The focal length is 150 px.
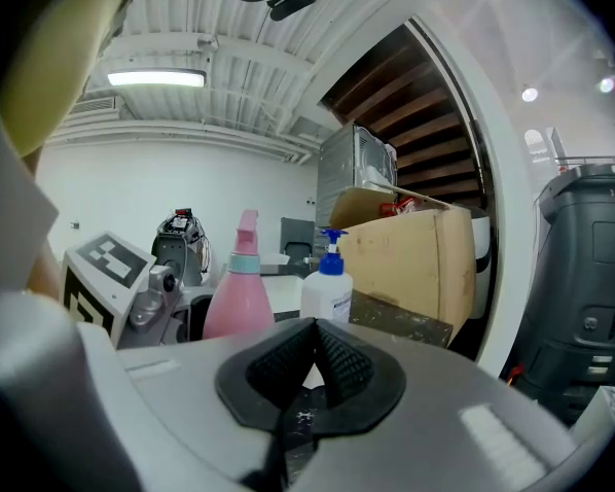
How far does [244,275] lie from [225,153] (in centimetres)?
302.6

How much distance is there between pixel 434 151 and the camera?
1.23 m

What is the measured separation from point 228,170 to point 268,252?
5.171 feet

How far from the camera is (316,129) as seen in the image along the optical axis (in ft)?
6.84

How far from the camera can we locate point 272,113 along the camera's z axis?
1864 mm

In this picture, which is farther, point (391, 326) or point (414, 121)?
point (414, 121)

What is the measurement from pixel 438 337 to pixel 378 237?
12.60 inches

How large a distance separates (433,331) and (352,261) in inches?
14.87

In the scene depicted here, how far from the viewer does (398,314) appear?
0.36m

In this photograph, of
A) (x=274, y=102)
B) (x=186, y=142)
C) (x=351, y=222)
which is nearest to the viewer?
(x=351, y=222)

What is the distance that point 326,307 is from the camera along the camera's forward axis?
0.16 meters

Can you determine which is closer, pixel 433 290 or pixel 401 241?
pixel 433 290

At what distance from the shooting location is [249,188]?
2497 mm

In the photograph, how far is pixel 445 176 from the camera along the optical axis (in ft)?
4.34

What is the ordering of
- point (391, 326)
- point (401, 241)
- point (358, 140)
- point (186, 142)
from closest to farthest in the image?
point (391, 326) → point (401, 241) → point (358, 140) → point (186, 142)

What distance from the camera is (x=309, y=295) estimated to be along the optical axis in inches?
6.44

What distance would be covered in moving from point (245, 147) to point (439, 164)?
2.88 metres

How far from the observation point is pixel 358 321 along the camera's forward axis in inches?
13.24

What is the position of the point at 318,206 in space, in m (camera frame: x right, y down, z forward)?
(0.095, -0.353, 1.352)

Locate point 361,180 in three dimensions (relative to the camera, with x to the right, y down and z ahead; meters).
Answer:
(0.376, -0.459, 1.001)

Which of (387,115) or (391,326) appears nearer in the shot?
(391,326)

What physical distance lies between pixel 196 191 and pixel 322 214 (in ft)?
7.10

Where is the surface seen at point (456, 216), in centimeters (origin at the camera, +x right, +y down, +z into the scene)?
(36.1, -7.1, 28.3)
